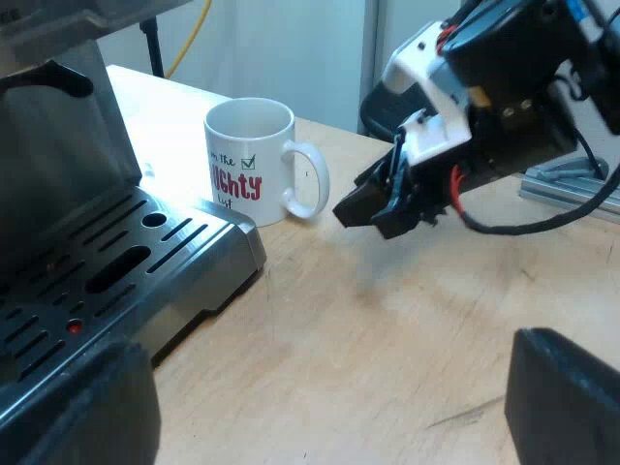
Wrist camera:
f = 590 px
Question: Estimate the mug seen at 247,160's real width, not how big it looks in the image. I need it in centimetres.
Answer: 10.4 centimetres.

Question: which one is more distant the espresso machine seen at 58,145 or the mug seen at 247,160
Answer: The mug.

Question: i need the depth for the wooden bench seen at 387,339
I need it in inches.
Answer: 17.4 inches.

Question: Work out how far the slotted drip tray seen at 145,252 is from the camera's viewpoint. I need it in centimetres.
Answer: 43.9 centimetres.

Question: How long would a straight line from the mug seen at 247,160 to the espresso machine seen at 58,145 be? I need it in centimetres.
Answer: 14.7 centimetres.

